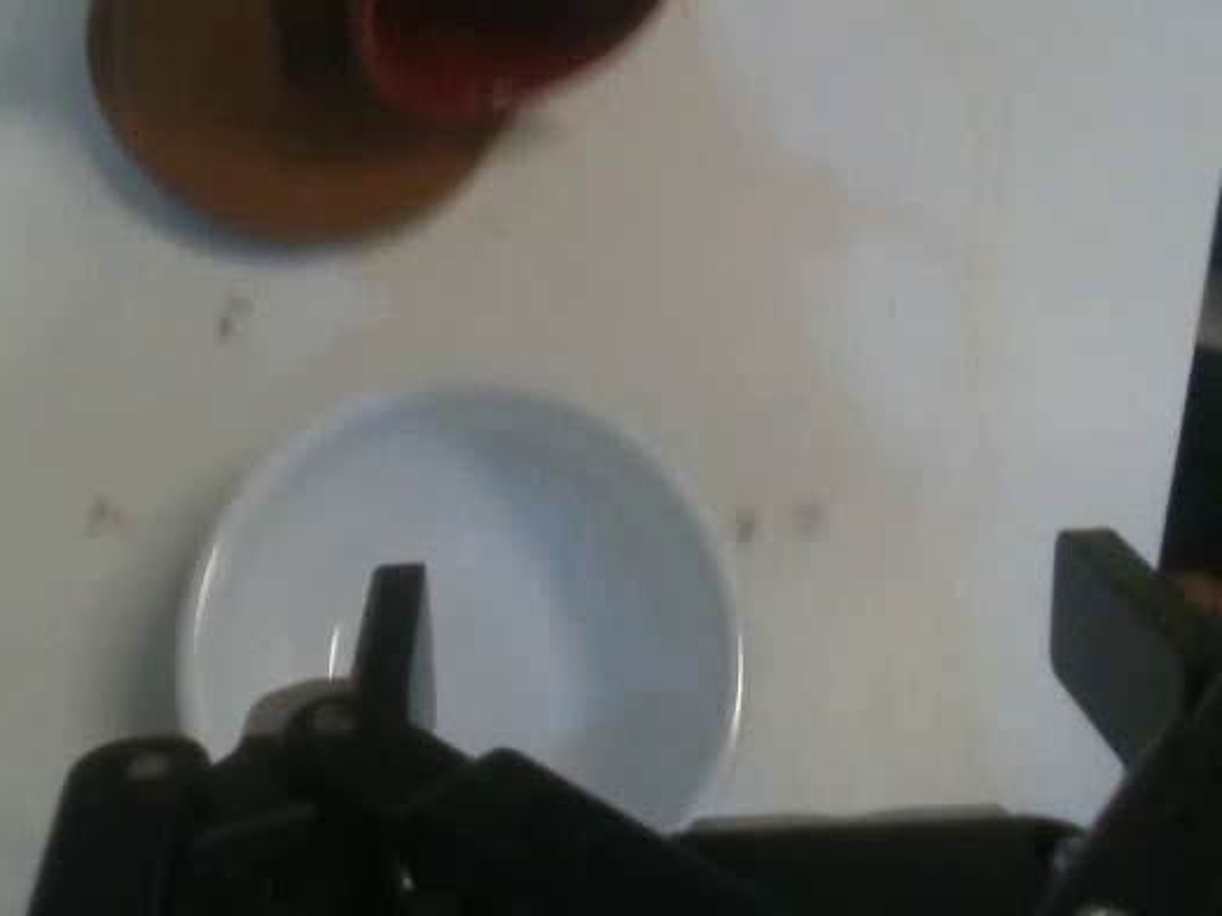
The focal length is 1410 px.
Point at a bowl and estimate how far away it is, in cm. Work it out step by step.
Pixel: (519, 545)
Opposite edges: (203, 548), (740, 636)
Span in the image = √((740 − 203)² + (636 − 548)²) = 544 px
Actual span ≈ 15.1 cm
Depth = focal length × actual span / span in the image = 1410 × 15.1 / 544 = 39.1 cm
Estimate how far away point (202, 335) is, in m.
0.451
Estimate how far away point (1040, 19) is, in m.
0.500
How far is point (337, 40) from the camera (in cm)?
44.1
